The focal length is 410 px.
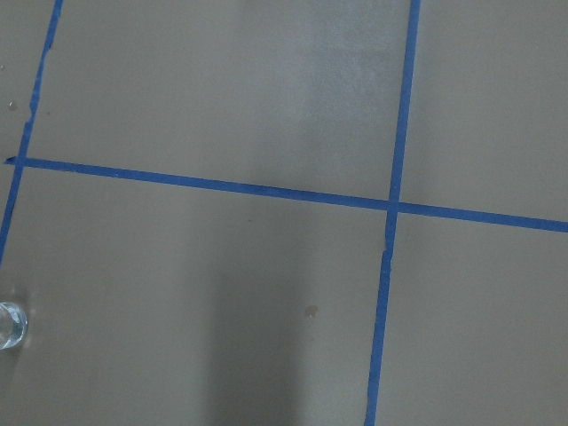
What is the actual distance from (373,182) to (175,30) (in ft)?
0.899

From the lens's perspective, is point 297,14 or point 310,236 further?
point 297,14

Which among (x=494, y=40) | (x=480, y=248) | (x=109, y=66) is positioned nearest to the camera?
(x=480, y=248)

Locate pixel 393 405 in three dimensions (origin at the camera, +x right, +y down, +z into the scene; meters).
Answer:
(0.101, 0.180, 0.381)

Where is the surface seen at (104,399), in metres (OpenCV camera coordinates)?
(-0.179, 0.186, 0.404)

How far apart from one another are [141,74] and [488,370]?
1.511 feet

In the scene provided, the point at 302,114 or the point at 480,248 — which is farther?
the point at 302,114

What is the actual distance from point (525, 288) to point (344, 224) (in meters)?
0.179

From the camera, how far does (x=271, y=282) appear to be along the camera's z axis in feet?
1.333

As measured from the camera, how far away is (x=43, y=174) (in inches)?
17.46

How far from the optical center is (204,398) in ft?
1.300

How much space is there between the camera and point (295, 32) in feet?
1.446

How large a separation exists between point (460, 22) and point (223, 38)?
0.822ft

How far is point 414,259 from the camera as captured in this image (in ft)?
1.303

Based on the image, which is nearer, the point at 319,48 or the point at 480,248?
the point at 480,248

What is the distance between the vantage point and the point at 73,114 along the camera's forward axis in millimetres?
450

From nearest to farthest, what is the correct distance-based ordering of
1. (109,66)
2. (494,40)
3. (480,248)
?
(480,248) → (494,40) → (109,66)

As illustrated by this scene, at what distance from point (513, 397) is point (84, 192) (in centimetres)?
46.7

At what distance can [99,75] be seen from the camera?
0.454 m

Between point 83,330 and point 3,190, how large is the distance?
0.179 meters

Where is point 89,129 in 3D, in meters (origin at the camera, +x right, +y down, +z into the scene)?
(-0.213, -0.090, 0.446)

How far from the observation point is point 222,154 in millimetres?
429

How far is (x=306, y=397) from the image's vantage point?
1.274 ft
